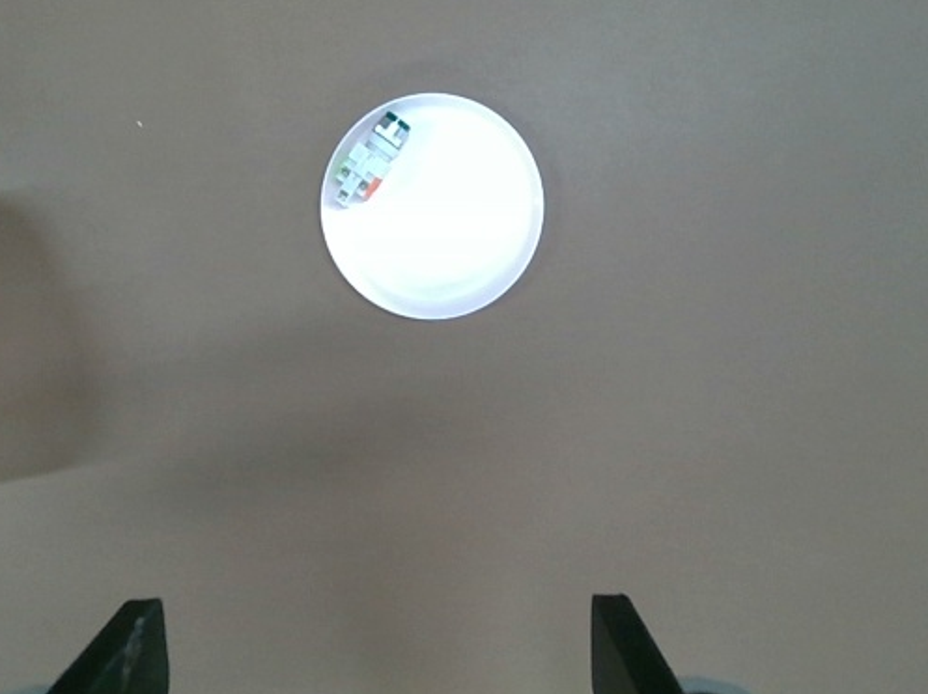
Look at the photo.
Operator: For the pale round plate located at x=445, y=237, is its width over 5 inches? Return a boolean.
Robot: true
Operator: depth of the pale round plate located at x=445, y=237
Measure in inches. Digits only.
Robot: 24.1
